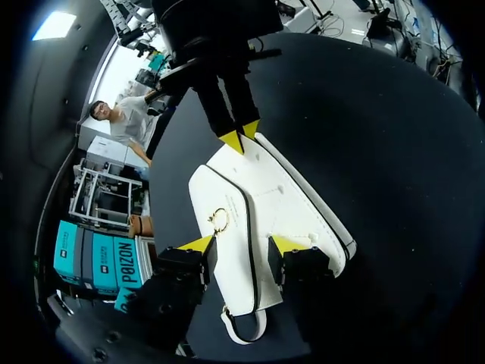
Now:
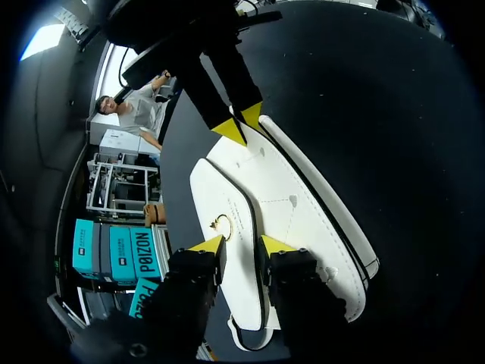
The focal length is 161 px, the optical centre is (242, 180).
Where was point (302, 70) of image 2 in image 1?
[292, 96]
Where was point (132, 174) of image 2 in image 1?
[117, 185]
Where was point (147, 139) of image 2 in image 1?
[135, 150]
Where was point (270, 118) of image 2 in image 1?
[263, 135]
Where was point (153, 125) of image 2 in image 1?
[142, 137]
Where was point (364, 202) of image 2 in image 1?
[338, 197]
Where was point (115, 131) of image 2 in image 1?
[103, 139]
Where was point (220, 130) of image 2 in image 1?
[225, 139]
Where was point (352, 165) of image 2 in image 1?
[328, 169]
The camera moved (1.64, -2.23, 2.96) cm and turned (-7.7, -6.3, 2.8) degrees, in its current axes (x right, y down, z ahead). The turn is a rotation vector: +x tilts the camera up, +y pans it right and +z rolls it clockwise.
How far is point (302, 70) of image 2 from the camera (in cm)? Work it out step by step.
In image 1: (292, 96)
Lens distortion: too large to triangulate
Depth ≈ 13.6 cm
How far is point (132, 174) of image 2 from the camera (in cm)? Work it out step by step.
In image 1: (117, 185)
Lens distortion: too large to triangulate
Depth ≈ 316.7 cm
